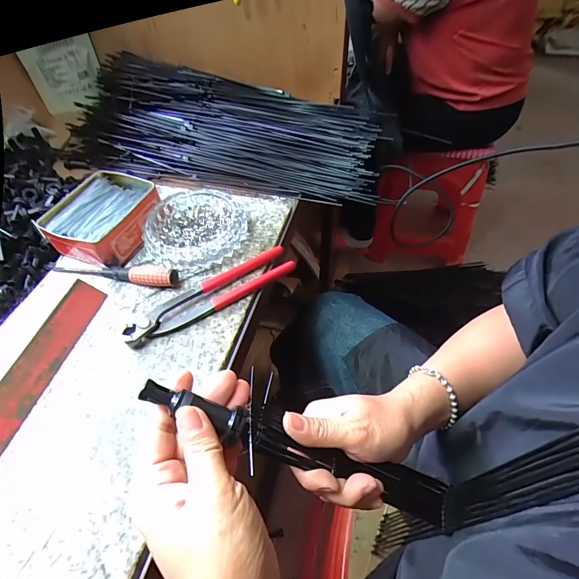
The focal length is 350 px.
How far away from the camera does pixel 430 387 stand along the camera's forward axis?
0.949ft

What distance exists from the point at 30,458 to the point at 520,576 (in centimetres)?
36.2

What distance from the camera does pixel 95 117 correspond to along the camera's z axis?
0.665 meters

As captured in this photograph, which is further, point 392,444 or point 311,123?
point 311,123

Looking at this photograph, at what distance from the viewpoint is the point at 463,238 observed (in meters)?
1.434

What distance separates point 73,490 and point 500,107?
1.324 m

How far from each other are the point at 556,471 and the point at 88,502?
1.094ft

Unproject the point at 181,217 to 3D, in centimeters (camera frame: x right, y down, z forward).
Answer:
(-14.5, -9.6, 46.6)

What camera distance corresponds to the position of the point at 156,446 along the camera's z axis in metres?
0.203

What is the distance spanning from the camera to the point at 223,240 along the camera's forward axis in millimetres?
423

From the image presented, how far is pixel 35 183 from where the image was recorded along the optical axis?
507mm

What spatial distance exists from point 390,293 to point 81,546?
3.963ft

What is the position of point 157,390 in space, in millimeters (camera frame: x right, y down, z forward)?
(-80, 62, 213)

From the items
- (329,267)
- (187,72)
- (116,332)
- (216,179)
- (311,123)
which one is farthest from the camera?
(329,267)

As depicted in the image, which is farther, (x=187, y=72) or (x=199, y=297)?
(x=187, y=72)

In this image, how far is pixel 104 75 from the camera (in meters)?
0.725

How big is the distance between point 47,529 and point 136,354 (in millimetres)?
151

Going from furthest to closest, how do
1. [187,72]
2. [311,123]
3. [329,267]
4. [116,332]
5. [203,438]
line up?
[329,267]
[187,72]
[311,123]
[116,332]
[203,438]

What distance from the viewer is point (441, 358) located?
0.320 m

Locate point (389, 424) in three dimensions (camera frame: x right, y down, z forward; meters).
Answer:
(0.073, 0.099, 0.255)

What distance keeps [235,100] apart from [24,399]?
572mm

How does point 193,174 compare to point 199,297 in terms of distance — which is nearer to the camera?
point 199,297

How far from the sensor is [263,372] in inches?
41.77
